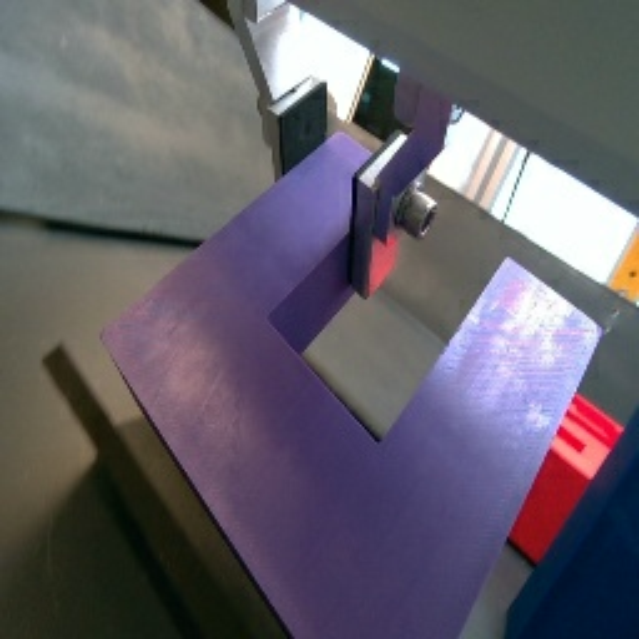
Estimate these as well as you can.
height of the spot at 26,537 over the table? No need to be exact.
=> Its height is 0.00 metres.
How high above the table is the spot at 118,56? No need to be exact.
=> It's 0.08 metres up.
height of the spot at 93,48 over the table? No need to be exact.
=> It's 0.08 metres up.
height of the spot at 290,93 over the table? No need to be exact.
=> It's 0.12 metres up.
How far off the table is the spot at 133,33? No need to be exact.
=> It's 0.10 metres up.
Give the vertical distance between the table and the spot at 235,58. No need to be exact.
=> It's 0.13 metres up.
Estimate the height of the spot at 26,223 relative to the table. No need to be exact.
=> It's 0.00 metres up.
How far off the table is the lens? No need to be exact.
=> The camera is at 0.11 metres.
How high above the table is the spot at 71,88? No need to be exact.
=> It's 0.06 metres up.
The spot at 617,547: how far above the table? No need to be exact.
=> It's 0.06 metres up.
